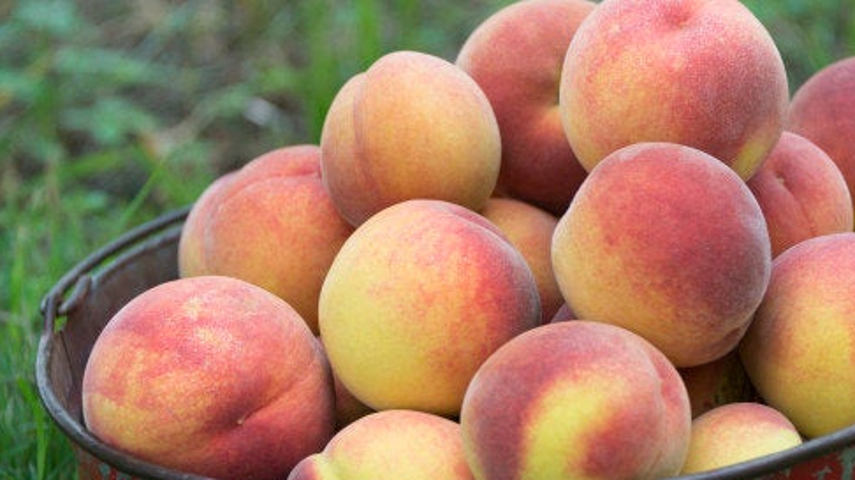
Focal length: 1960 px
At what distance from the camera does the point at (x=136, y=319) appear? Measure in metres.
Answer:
~0.624 metres
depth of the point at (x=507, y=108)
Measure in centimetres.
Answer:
~72.2 centimetres
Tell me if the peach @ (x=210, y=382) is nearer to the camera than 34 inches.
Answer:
yes
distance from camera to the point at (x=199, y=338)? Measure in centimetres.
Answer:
~61.4 centimetres
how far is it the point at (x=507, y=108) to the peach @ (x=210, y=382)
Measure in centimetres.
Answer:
~17.3 centimetres
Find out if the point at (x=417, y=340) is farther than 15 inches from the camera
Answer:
yes
